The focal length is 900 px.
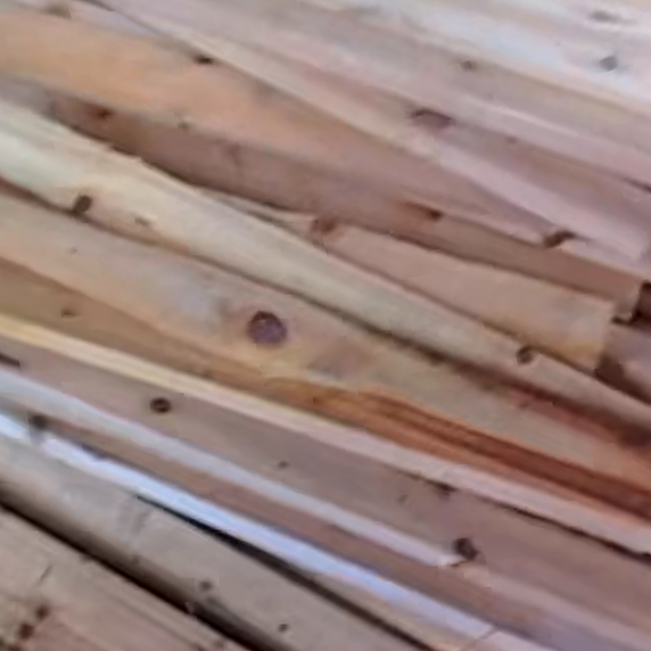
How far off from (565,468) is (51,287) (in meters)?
0.28

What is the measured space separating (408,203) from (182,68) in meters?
0.15

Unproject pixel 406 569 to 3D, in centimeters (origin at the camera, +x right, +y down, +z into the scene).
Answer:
(4.3, 12.8, 47.5)

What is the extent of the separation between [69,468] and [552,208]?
0.994ft

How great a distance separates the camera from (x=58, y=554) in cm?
49.0

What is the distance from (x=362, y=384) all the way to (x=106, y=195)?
0.18 meters

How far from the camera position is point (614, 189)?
1.558 ft

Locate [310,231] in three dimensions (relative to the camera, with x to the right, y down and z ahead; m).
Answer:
(-0.009, -0.052, 0.507)

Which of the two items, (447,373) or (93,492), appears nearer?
(447,373)

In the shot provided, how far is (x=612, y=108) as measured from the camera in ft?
1.62

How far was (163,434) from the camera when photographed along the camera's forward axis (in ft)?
1.57

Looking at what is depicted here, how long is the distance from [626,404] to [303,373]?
168 mm

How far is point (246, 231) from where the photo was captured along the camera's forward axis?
1.624ft

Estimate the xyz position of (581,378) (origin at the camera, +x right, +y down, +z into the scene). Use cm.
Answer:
(13.4, 2.8, 47.9)

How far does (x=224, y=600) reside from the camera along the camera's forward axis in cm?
50.0

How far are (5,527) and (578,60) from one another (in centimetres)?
40.8

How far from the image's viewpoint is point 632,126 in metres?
0.49

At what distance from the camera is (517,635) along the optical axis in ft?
1.55

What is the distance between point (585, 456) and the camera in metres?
0.45
